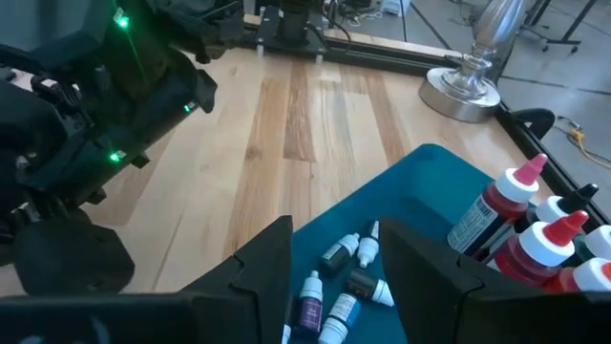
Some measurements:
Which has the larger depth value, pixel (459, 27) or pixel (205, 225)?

Pixel (459, 27).

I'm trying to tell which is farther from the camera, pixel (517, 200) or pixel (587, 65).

Pixel (587, 65).

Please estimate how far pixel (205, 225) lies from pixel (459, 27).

180.3 inches.

